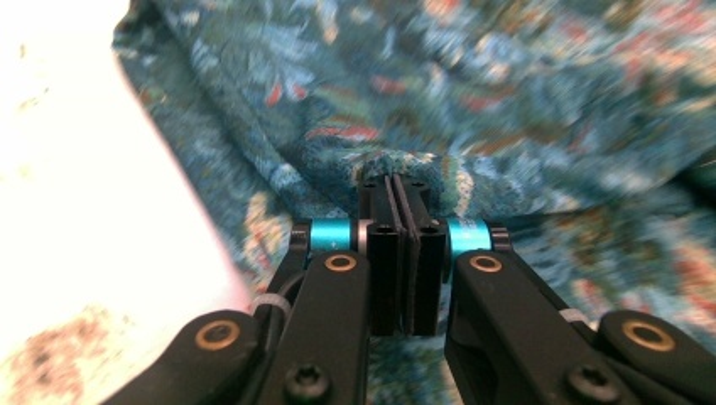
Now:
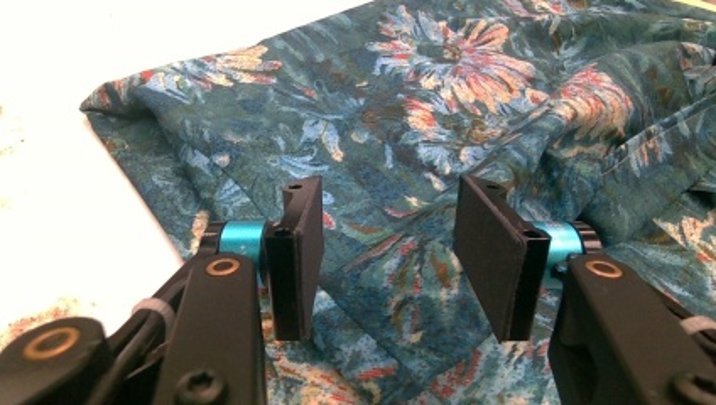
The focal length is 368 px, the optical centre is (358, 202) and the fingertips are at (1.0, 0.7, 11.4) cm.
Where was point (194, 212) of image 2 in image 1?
[248, 194]
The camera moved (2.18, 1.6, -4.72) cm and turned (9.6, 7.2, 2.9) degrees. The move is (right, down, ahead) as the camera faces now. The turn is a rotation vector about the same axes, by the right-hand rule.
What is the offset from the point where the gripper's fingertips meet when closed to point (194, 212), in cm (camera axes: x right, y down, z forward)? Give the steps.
Same point in image 1: (248, 194)
Lens distortion: small
With the camera's turn undone = (248, 194) rotated by (-9.6, -7.2, -2.9) degrees = (195, 264)
Parallax in y = 264 − 212 = 52 px
Pixels from centre = 264 − 202 = 62 px
Depth = (focal length × move down − pixels from centre × move ahead) ÷ parallax = (368 × 1.6 − 62 × (-4.72)) ÷ 52 = (588.8 − (-292.64)) ÷ 52 = 881.44 ÷ 52 = 17.0 cm
Right of the camera = (x − centre x) × depth ÷ focal length = (194 − 358) × 17.0 ÷ 368 = -7.6 cm
Down from the camera = (y − centre y) × depth ÷ focal length = (212 − 202) × 17.0 ÷ 368 = 0.5 cm
From the fingertips = (right, down, depth) − fingertips = (-7.6, 0.5, 17.0) − (1.0, 0.7, 11.4) = (-8.6, -0.2, 5.6) cm
Between the fingers? no
